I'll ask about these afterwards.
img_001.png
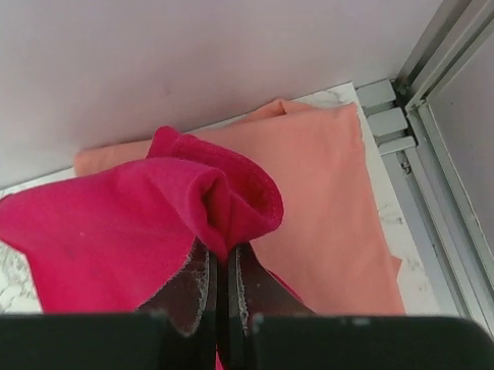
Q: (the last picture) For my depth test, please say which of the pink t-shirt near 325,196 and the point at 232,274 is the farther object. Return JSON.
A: {"answer": "pink t-shirt near 325,196"}
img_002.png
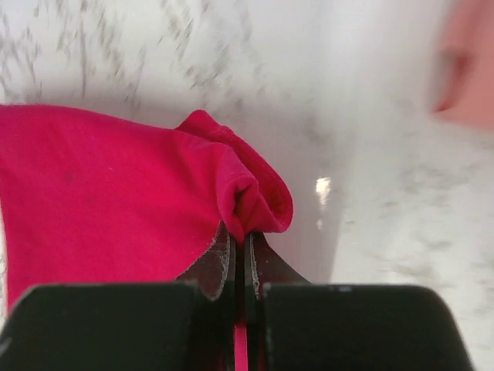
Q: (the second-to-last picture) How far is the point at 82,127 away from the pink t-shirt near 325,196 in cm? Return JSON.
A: {"answer_cm": 20.2}
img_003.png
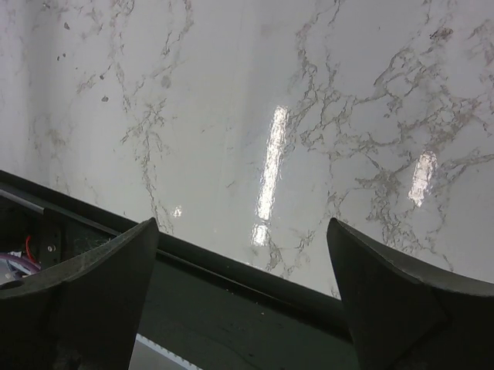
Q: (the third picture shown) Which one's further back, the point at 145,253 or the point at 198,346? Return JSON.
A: {"answer": "point at 198,346"}
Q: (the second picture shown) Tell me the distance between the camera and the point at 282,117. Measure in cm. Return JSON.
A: {"answer_cm": 20.8}
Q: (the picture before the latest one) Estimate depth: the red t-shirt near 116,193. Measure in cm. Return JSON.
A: {"answer_cm": 21.6}
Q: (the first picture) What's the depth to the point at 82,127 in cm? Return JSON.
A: {"answer_cm": 30.7}
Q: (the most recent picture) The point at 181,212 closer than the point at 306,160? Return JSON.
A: {"answer": false}
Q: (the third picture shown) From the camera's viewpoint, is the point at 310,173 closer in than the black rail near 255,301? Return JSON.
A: {"answer": true}
